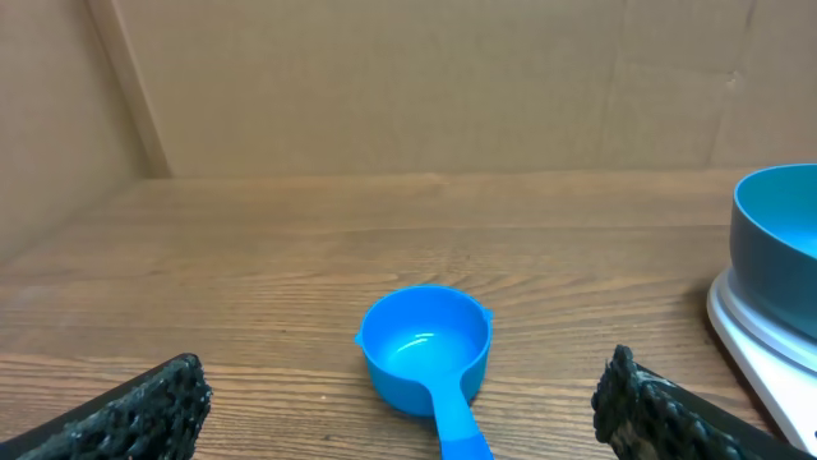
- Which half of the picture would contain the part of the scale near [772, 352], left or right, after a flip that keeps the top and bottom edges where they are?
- Left.
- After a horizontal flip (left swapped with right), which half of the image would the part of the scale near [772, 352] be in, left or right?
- Left.
